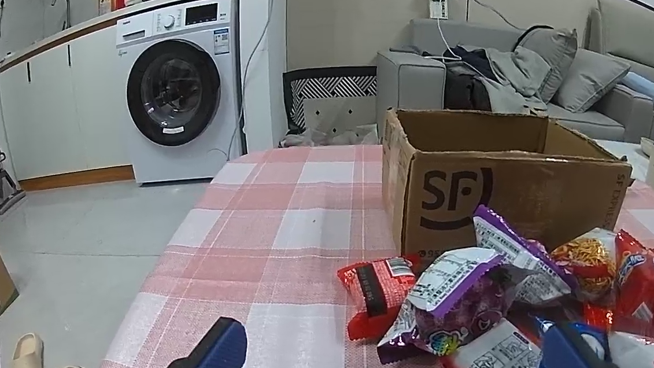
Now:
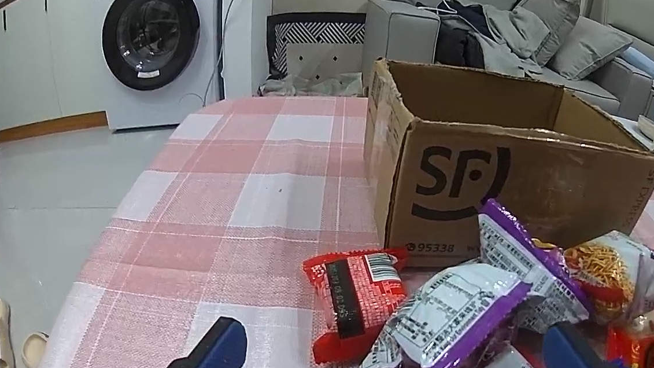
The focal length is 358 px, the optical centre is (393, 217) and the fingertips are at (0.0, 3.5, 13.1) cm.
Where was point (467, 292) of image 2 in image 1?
[458, 262]
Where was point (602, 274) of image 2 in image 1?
[589, 258]
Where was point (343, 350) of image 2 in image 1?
[371, 327]
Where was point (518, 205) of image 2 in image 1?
[509, 215]
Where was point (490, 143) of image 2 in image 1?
[476, 165]
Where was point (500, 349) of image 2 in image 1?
[494, 318]
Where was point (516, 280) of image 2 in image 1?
[502, 258]
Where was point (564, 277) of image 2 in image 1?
[546, 259]
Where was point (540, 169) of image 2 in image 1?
[520, 182]
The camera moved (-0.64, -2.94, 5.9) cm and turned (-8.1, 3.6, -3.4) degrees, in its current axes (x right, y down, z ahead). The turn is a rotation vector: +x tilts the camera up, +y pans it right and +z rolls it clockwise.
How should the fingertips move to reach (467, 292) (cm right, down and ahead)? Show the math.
Match in image 1: (458, 262)
Lens distortion: small
Without the rotation = (458, 262) rotated by (8.1, -3.6, 3.4) degrees = (433, 214)
Shift in y = 214 - 292 = -78 px
Pixels from centre = 214 - 217 = -3 px
Depth = (focal length * move down - pixels from centre * move ahead) / shift = (358 * (-2.94) - (-3) * 5.9) / (-78) = (-1052.52 - (-17.7)) / (-78) = -1034.82 / (-78) = 13.3 cm
Right of the camera = (x - centre x) * depth / focal length = (467 - 393) * 13.3 / 358 = 2.7 cm
Down from the camera = (y - centre y) * depth / focal length = (292 - 217) * 13.3 / 358 = 2.8 cm
Offset = (right, down, depth) - fingertips = (2.7, 2.8, 13.3) - (0.0, 3.5, 13.1) = (2.7, -0.7, 0.2) cm
Would the fingertips close on that exact spot? maybe
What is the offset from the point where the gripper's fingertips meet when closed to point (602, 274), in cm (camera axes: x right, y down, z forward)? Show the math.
Match in image 1: (589, 258)
Lens distortion: large, but it has little effect on this depth
Without the rotation = (589, 258) rotated by (8.1, -3.6, 3.4) degrees = (558, 217)
Shift in y = 217 - 274 = -57 px
Pixels from centre = 217 - 217 = 0 px
Depth = (focal length * move down - pixels from centre * move ahead) / shift = (358 * (-2.94) - 0 * 5.9) / (-57) = (-1052.52 - 0) / (-57) = -1052.52 / (-57) = 18.5 cm
Right of the camera ≈ 12.5 cm
Down from the camera ≈ 3.4 cm
Offset = (right, down, depth) - fingertips = (12.5, 3.4, 18.5) - (0.0, 3.5, 13.1) = (12.5, -0.1, 5.4) cm
Would the fingertips close on that exact spot? no
